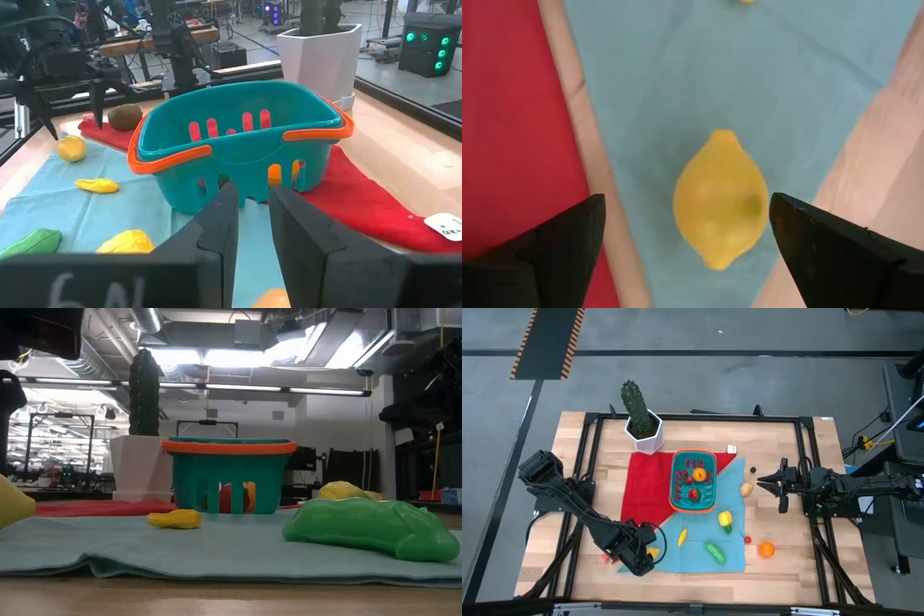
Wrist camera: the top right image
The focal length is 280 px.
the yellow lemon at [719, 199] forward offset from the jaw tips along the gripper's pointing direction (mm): 7
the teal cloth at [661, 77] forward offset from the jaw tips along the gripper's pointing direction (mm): 52
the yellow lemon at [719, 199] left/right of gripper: right
